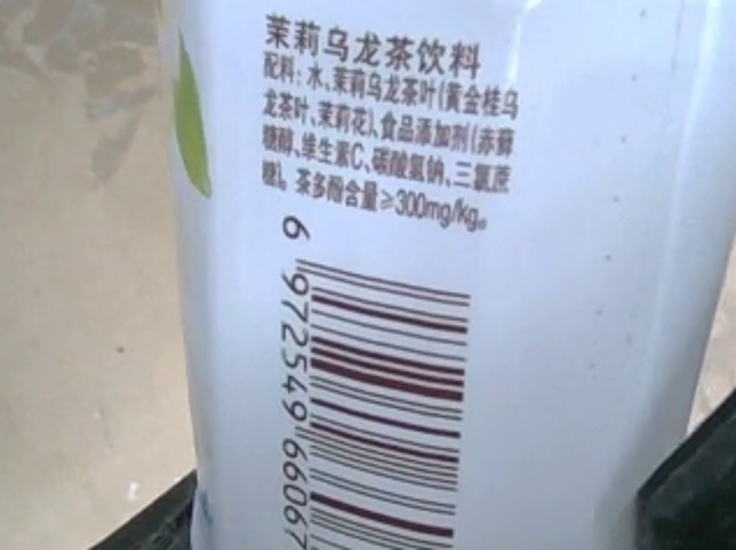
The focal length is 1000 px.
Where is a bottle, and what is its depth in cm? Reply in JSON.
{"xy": [479, 335], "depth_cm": 8.2}
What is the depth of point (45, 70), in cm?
44.4
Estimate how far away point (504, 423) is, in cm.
8.6
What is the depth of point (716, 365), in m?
0.534
